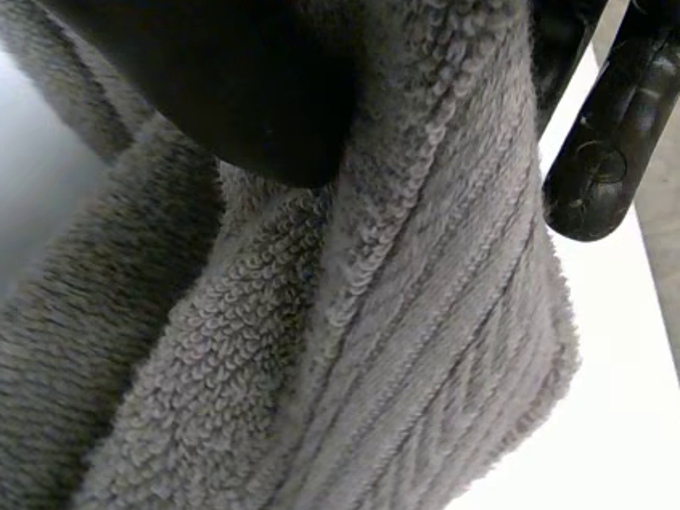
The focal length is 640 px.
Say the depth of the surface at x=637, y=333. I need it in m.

0.574m

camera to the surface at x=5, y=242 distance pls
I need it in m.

0.292m

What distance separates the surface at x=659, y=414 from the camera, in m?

0.564m

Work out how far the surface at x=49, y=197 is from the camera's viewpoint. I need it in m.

0.305m

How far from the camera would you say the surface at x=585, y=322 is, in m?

0.523m

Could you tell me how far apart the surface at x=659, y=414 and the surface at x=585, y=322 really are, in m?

0.131m

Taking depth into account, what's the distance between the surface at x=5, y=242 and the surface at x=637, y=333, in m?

0.517m

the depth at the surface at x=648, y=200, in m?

0.653m

